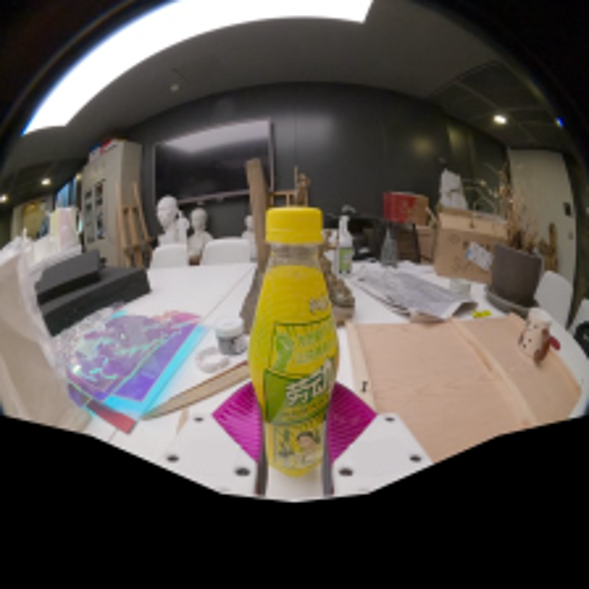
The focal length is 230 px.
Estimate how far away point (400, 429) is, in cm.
8.4
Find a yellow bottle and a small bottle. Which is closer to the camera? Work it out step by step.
Yellow bottle: at (293, 343), depth ≈ 10.5 cm
Small bottle: at (345, 253), depth ≈ 81.6 cm
Compare the depths: 10.5 < 81.6
Closer: yellow bottle
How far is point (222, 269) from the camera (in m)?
1.078
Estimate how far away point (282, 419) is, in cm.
11.6
